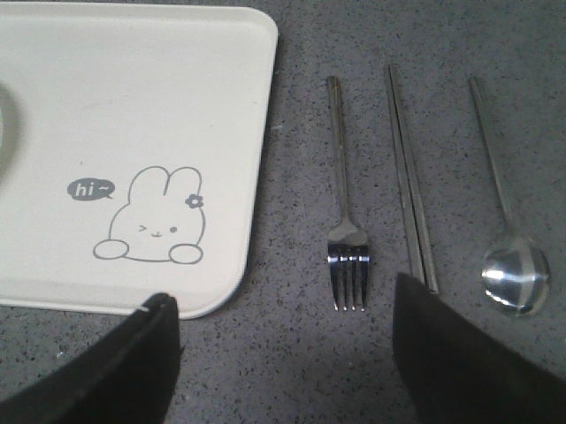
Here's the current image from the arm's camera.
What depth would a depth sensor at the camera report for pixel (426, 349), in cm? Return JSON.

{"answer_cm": 10}

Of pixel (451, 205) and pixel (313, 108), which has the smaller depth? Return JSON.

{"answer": "pixel (451, 205)"}

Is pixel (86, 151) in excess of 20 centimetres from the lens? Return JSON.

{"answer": true}

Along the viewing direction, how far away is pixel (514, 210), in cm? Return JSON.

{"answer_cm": 27}

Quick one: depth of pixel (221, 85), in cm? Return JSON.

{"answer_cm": 34}

